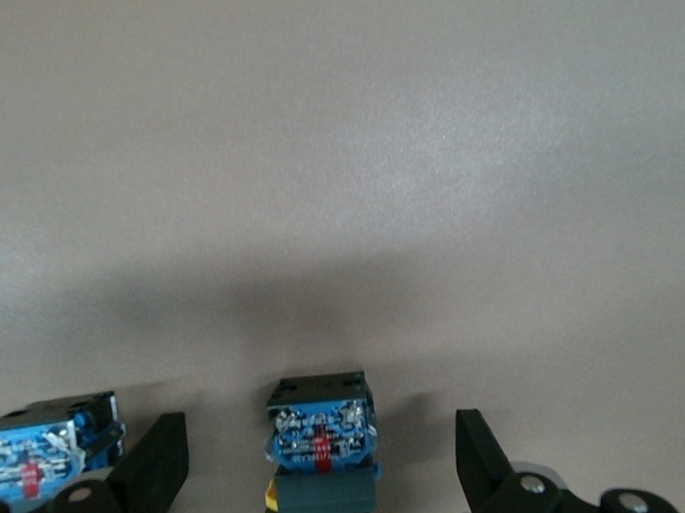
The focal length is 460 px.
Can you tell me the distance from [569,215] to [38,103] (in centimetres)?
20.2

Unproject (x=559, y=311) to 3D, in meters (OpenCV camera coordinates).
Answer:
(0.081, 0.021, 0.170)

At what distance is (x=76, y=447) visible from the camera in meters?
0.152

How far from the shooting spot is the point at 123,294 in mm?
175

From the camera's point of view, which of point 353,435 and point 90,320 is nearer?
point 353,435

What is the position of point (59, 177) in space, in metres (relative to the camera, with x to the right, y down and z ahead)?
(-0.106, -0.030, 0.173)

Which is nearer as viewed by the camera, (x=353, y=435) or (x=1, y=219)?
(x=353, y=435)

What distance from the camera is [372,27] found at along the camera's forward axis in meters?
0.165

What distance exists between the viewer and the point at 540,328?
17.1cm

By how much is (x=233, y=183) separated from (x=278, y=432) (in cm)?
8.9

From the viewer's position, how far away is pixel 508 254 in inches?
6.66

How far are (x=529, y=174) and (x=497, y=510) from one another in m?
0.116

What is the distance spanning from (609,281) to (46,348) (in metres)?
0.216

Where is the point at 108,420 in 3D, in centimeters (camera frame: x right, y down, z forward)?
(-8.7, 6.1, 17.1)

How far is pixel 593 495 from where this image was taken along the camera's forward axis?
0.571ft

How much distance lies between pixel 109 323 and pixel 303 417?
8.5cm

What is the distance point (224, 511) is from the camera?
180mm

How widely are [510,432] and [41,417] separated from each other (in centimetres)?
16.8

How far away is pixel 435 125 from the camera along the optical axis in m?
0.167

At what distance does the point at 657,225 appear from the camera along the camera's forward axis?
0.546 ft
